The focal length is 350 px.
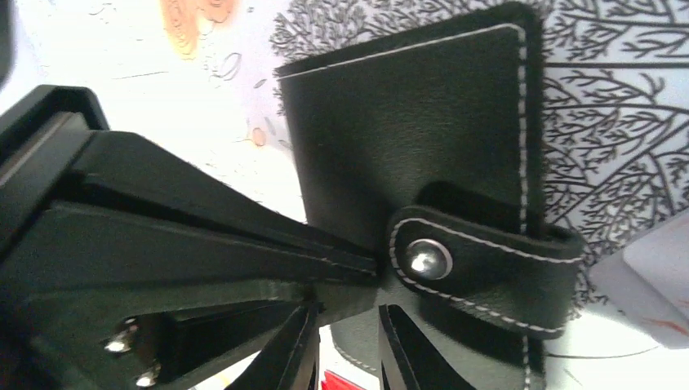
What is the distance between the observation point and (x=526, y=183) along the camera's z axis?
6.6 cm

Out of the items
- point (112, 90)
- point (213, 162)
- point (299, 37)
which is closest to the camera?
point (299, 37)

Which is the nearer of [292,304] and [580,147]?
[580,147]

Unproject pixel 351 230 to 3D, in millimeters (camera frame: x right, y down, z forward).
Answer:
(2, 11, 107)

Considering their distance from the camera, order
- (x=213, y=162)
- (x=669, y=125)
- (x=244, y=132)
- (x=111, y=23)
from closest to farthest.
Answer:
(x=669, y=125), (x=244, y=132), (x=213, y=162), (x=111, y=23)

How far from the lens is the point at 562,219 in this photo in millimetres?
78

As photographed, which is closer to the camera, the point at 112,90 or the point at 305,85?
the point at 305,85

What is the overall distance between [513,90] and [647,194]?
0.03 meters

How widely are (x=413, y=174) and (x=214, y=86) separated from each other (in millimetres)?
123

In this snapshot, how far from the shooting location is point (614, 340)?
0.08 metres

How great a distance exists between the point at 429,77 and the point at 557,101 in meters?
0.03

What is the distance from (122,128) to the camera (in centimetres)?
30.2

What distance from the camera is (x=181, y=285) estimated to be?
70 millimetres

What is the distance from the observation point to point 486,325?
8.1 centimetres

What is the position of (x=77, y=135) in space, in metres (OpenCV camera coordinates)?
(-0.067, -0.015, 0.088)

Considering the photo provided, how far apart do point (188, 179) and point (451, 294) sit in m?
0.07

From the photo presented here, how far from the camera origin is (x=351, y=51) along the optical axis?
0.09 meters

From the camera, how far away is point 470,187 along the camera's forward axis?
7.4 cm

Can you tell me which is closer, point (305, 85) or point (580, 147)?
point (580, 147)

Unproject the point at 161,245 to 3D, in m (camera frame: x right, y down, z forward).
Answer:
(-0.038, 0.011, 0.073)

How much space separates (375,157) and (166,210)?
5.2 cm

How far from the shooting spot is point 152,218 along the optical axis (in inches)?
3.05

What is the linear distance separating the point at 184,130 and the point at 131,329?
0.15 meters
